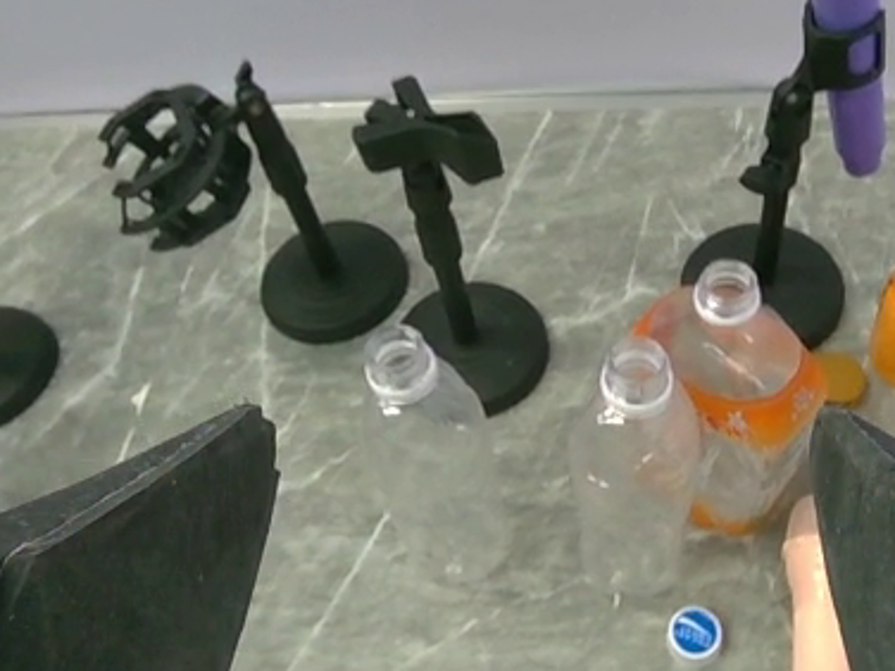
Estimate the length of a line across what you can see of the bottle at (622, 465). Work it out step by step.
True size ≈ 6.0 cm
Opposite edges: (570, 465), (698, 465)
Size in pixels = 698 - 570 = 128 px
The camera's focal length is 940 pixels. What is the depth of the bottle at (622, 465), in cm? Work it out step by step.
Distance = focal length · true size / size in pixels = 940 · 6.0 / 128 = 44.1 cm
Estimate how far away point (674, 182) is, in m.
0.74
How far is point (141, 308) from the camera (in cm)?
70.9
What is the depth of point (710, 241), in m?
0.69
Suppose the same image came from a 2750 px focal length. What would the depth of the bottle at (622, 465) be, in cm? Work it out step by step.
Distance = focal length · true size / size in pixels = 2750 · 6.0 / 128 = 128.9 cm
